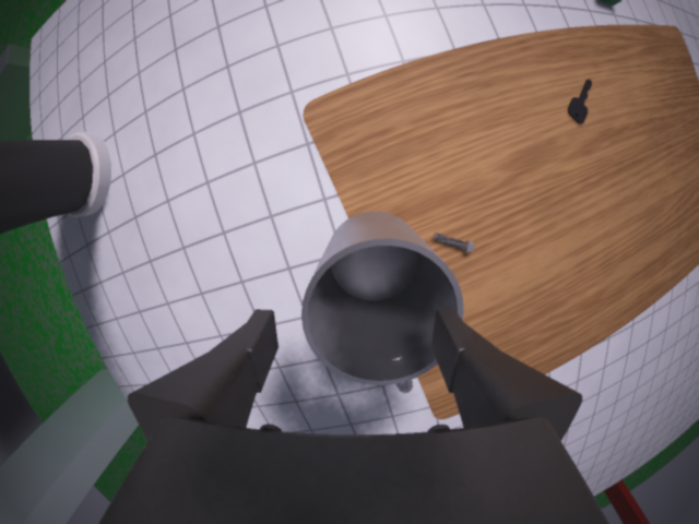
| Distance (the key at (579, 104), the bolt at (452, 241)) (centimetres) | 18.5 |
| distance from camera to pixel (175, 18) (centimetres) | 18.8 |
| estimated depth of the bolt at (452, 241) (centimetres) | 23.1 |
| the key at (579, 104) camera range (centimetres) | 19.4 |
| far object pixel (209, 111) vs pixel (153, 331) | pixel (153, 331) |
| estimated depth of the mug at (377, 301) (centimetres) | 24.8 |
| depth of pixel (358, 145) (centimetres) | 22.1 |
